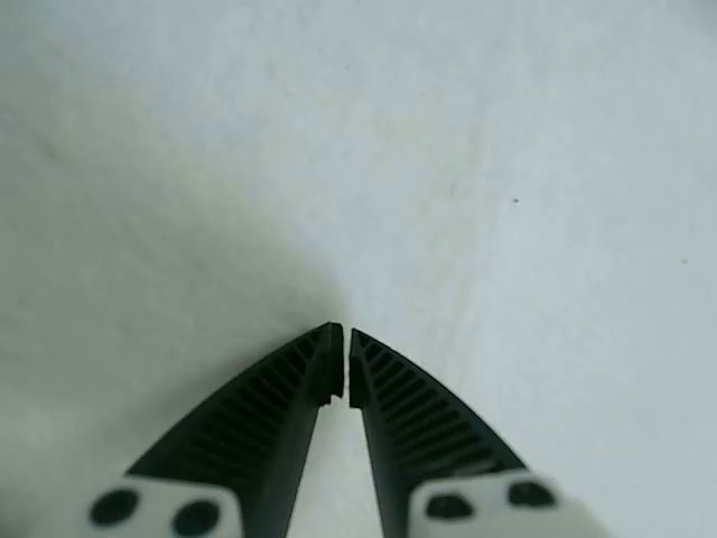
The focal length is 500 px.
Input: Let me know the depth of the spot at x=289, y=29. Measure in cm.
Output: 11.5 cm.
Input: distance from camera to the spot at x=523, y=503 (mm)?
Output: Close to 74 mm.
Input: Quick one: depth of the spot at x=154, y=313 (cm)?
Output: 11.6 cm, roughly.
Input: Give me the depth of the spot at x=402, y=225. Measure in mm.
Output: It's roughly 126 mm from the lens.
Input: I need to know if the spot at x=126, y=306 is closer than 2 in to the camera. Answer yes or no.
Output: no
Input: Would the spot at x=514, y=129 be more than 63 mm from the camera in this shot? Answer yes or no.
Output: yes
